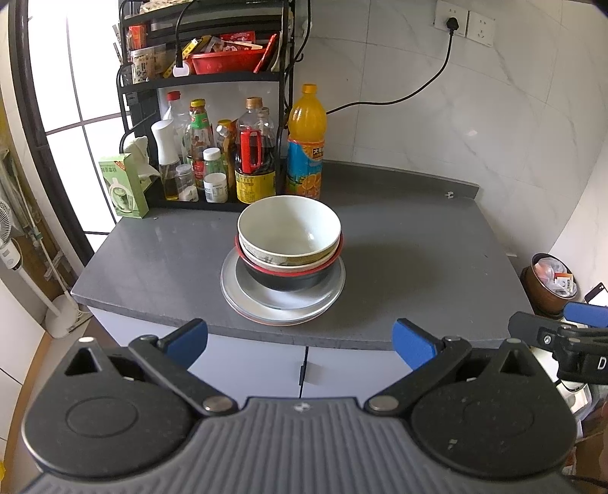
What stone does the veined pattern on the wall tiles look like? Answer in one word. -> Marble
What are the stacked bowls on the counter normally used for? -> Holding or serving food
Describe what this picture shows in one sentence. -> A two-fingered gripper with blue pads faces a grey kitchen counter holding a stack of bowls and plates, next to a black rack filled with bottles and jars.
How far away does the point @ (123, 186) sit from the point where this was shot? Use a full sentence. -> The distance from the camera to the point @ (123, 186) is 22.4 inches.
Estimate depth: the white bowl @ (288, 228). Use a full sentence. -> The range from the camera to the white bowl @ (288, 228) is 19.4 inches.
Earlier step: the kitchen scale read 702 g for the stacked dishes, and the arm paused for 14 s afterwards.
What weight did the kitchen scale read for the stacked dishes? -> 702 g
